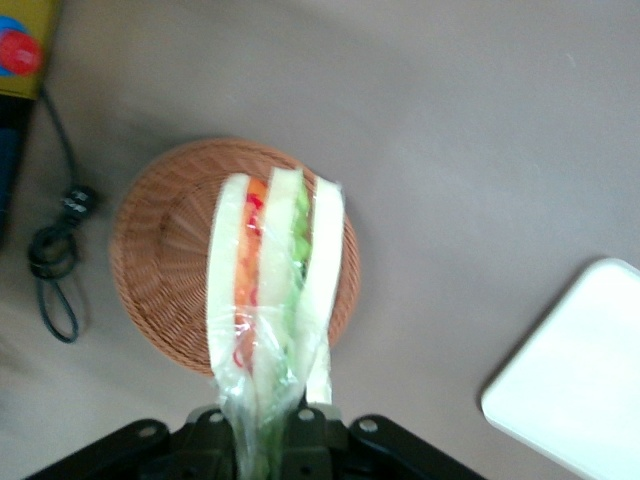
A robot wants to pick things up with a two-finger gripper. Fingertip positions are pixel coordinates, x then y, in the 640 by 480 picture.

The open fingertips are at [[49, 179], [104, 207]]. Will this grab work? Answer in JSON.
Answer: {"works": false, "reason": "off_balance"}

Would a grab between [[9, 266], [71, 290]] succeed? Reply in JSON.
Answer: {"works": false, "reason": "slips"}

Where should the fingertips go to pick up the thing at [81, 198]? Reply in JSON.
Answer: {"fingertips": [[37, 221], [83, 238]]}

